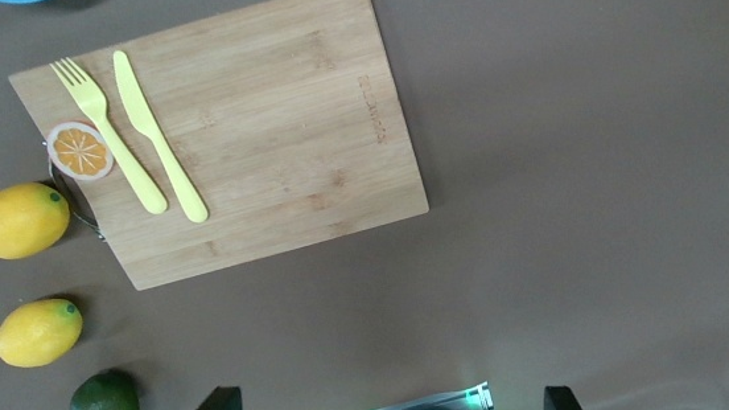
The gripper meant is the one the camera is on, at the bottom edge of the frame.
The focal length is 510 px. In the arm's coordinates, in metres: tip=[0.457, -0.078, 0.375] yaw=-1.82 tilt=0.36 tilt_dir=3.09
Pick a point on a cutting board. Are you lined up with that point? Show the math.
Cutting board: at (274, 102)
Spot straight below the gripper: (385, 106)
Gap right in the image ≈ -0.106 m
Gap up in the image ≈ 0.009 m
Image right, in the arm's axes = (cos(yaw), sin(yaw)) = (cos(-1.82), sin(-1.82)) = (-0.247, -0.969)
Image up, in the arm's axes = (-sin(yaw), cos(yaw)) = (0.969, -0.247)
Move = gap right * image right + gap up * image up = -0.106 * (-0.247, -0.969) + 0.009 * (0.969, -0.247) = (0.035, 0.100) m
Goal = tip + move = (0.457, -0.078) + (0.035, 0.100) = (0.492, 0.022) m
Length of the move = sqrt(0.035^2 + 0.100^2) = 0.106 m
Lined up (within 0.02 m)? 0.106 >= 0.02, so no
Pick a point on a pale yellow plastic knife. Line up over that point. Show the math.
Pale yellow plastic knife: at (134, 98)
Spot straight below the gripper: (385, 106)
Gap right in the image ≈ -0.230 m
Gap up in the image ≈ 0.019 m
Image right, in the arm's axes = (cos(yaw), sin(yaw)) = (cos(-1.82), sin(-1.82)) = (-0.247, -0.969)
Image up, in the arm's axes = (-sin(yaw), cos(yaw)) = (0.969, -0.247)
Move = gap right * image right + gap up * image up = -0.230 * (-0.247, -0.969) + 0.019 * (0.969, -0.247) = (0.075, 0.218) m
Goal = tip + move = (0.457, -0.078) + (0.075, 0.218) = (0.532, 0.140) m
Length of the move = sqrt(0.075^2 + 0.218^2) = 0.231 m
Lined up already (within 0.02 m)? 0.231 >= 0.02, so no
